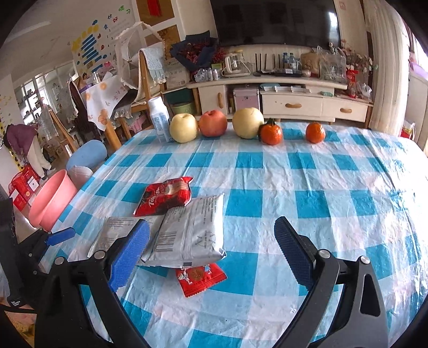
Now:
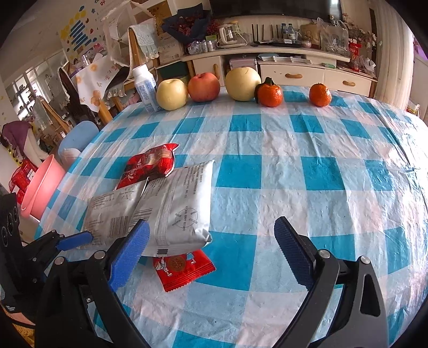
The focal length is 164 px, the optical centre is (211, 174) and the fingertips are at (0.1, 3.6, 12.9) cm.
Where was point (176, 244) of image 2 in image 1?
[198, 259]
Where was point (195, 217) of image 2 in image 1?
[213, 239]
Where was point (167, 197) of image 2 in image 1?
[188, 222]
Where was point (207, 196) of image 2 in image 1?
[220, 223]
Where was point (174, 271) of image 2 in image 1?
[194, 280]
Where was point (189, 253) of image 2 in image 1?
[206, 266]
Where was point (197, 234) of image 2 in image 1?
[215, 251]
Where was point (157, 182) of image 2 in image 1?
[177, 210]
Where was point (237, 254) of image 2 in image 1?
[242, 268]
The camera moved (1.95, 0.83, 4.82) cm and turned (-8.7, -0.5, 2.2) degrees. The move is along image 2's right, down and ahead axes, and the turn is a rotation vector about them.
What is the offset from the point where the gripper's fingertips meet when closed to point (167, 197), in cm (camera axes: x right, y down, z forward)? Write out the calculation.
Match in image 1: (188, 222)
Lens distortion: small
Corrected for the turn = (188, 222) rotated by (8.7, 0.5, -2.2) degrees = (192, 197)
Disparity in x = 192 − 167 = 25 px
Pixels from centre = 192 − 211 = -19 px
Depth = (focal length × move right − pixels from centre × move ahead) / disparity = (164 × 1.95 − (-19) × 4.82) / 25 = (319.8 − (-91.58)) / 25 = 411.38 / 25 = 16.5 cm
Right of the camera ≈ -4.6 cm
Down from the camera ≈ 2.3 cm
Offset = (right, down, depth) − fingertips = (-4.6, 2.3, 16.5) − (0.1, 3.6, 12.9) = (-4.7, -1.3, 3.6) cm
If I closed now, would that point be between the fingertips? no
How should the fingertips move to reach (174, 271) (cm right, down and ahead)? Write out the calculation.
Match in image 1: (194, 280)
Lens distortion: too large to triangulate
Estimated depth ≈ 12.6 cm
Right of the camera ≈ -3.3 cm
Down from the camera ≈ 8.6 cm
Offset = (right, down, depth) − fingertips = (-3.3, 8.6, 12.6) − (0.1, 3.6, 12.9) = (-3.4, 5.0, -0.3) cm
If I closed now, would that point be between the fingertips? no
